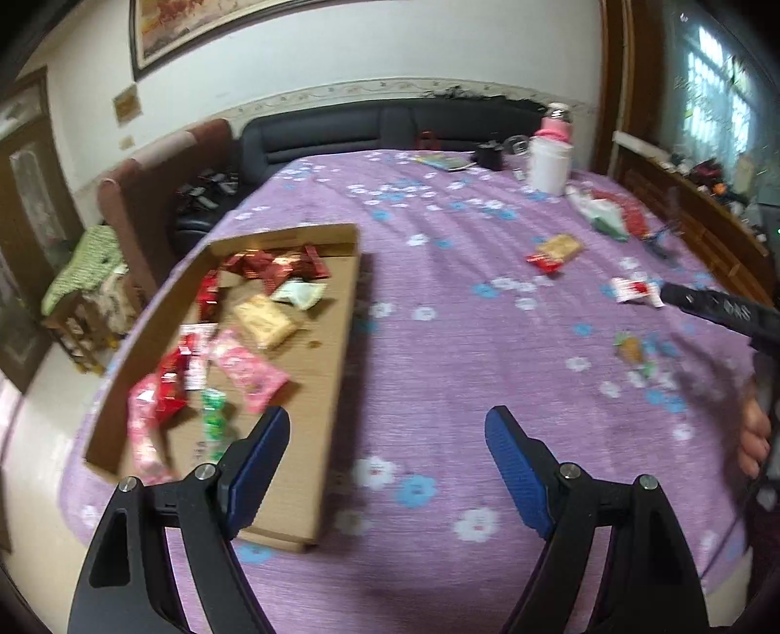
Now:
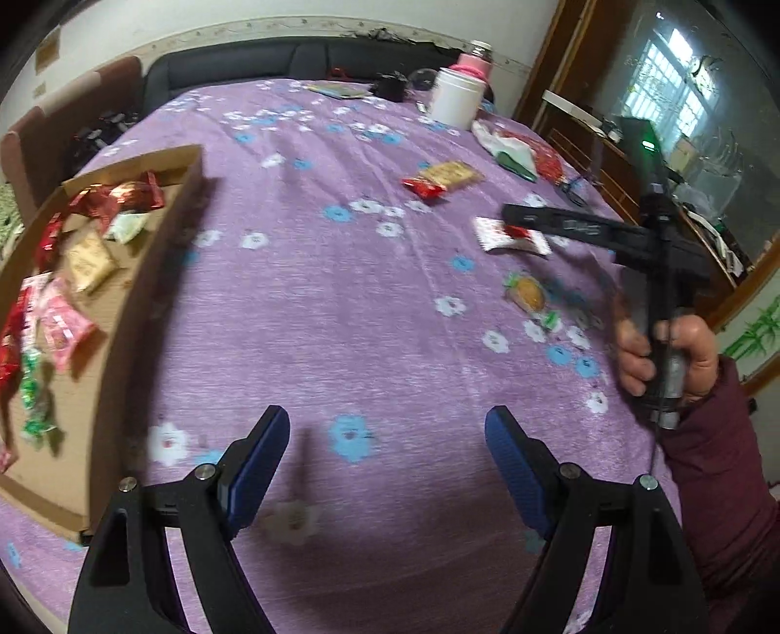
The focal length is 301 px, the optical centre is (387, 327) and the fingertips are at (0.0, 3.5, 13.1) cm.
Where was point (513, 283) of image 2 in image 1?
[620, 342]
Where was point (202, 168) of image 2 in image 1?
[359, 245]
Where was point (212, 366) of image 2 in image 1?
[410, 413]
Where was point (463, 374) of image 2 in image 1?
[590, 415]
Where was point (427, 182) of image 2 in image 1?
[546, 258]
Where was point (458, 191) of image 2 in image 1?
[570, 263]
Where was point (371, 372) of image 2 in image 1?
[531, 416]
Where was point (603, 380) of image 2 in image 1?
[688, 414]
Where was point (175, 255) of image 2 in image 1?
[355, 323]
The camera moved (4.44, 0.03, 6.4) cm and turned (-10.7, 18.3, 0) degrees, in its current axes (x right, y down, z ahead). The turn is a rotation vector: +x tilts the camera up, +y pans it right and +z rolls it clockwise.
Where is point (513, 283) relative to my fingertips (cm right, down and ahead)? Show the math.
Same point in image 1: (620, 342)
Lens distortion: too large to triangulate
Estimated depth ≈ 21.4 cm
Right of the camera ≈ 9.6 cm
Down from the camera ≈ -3.4 cm
Offset = (right, down, depth) - fingertips = (9.6, -3.4, 21.4) - (0.0, 3.5, 13.1) = (9.6, -6.9, 8.3) cm
Would closing now pinch that exact spot? no
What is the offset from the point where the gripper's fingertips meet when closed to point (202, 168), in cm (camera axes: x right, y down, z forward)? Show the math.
Same point in image 1: (359, 245)
Lens distortion: too large to triangulate
Estimated depth ≈ 21.0 cm
Right of the camera ≈ -17.2 cm
Down from the camera ≈ -14.8 cm
Offset = (right, down, depth) - fingertips = (-17.2, -14.8, 21.0) - (0.0, 3.5, 13.1) = (-17.2, -18.3, 7.9) cm
Would closing now pinch that exact spot? no
